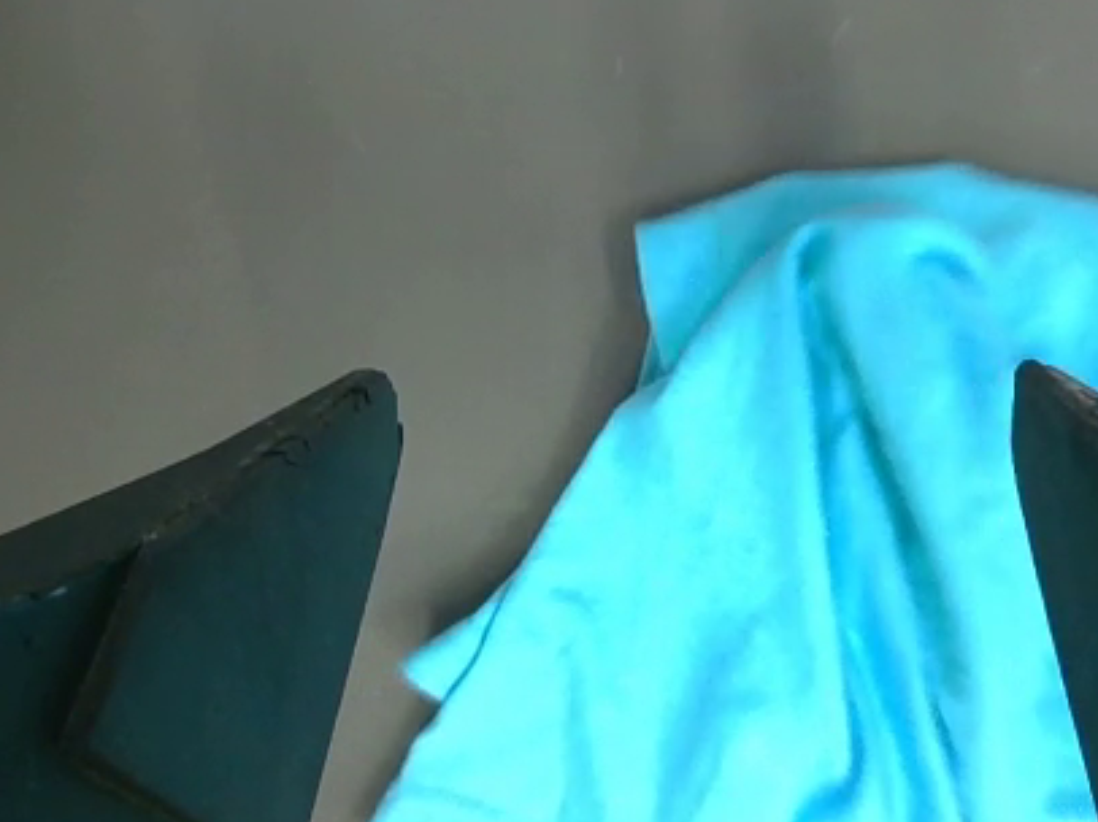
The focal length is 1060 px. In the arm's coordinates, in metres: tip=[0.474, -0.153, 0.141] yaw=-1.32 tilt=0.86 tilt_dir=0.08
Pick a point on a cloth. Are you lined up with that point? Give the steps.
Cloth: at (761, 677)
Spot straight below the gripper: (619, 324)
Gap right in the image ≈ 0.029 m
Gap up in the image ≈ -0.080 m
Image right, in the arm's axes = (cos(yaw), sin(yaw)) = (cos(-1.32), sin(-1.32)) = (0.248, -0.969)
Image up, in the arm's axes = (-sin(yaw), cos(yaw)) = (0.969, 0.248)
Move = gap right × image right + gap up × image up = 0.029 × (0.248, -0.969) + (-0.080) × (0.969, 0.248) = (-0.070, -0.048) m
Goal = tip + move = (0.474, -0.153) + (-0.070, -0.048) = (0.404, -0.201) m
Distance to move = √((-0.070)² + (-0.048)²) = 0.085 m
Lined up (within 0.02 m)? 0.085 ≥ 0.02, so no
